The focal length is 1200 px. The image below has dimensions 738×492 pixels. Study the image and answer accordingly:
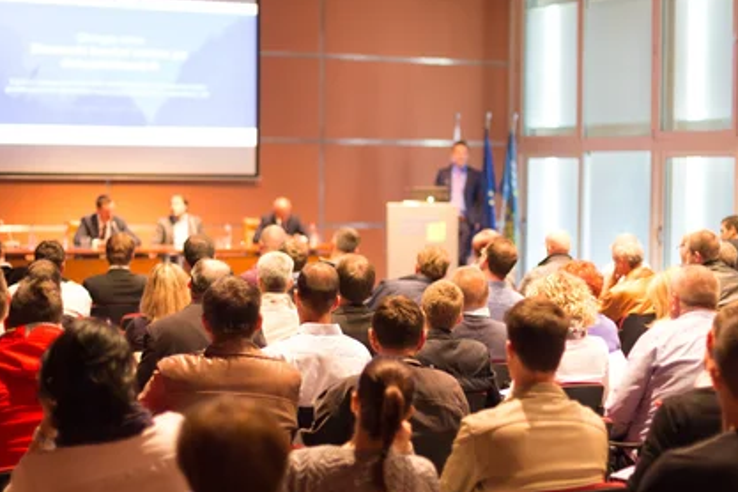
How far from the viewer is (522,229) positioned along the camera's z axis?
537 inches

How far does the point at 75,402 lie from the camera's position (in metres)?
2.75

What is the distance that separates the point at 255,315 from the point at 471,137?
384 inches

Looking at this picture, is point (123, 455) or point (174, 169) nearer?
point (123, 455)

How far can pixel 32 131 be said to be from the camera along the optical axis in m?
11.4

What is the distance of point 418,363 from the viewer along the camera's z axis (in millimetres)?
3926

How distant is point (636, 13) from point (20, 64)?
20.2 ft

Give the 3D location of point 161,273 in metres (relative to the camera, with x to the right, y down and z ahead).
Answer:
(-1.02, 0.14, 5.94)

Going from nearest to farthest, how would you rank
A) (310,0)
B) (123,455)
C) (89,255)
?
(123,455), (89,255), (310,0)

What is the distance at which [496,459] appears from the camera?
10.1ft

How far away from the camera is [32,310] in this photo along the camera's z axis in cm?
387

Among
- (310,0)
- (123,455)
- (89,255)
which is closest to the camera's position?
(123,455)

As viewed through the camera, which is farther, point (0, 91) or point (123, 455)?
point (0, 91)

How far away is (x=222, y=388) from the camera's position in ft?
12.6

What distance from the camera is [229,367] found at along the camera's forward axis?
12.7ft

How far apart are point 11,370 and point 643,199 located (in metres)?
9.65

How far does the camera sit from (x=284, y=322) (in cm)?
554

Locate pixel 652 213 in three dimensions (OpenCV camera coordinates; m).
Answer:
(2.86, -0.33, 12.02)

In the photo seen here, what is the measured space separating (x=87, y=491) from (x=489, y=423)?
40.6 inches

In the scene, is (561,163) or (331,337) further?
(561,163)

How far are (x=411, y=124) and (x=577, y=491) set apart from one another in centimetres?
1046

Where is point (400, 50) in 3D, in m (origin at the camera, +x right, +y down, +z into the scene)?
(0.35, -2.15, 13.14)

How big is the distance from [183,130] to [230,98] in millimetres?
603
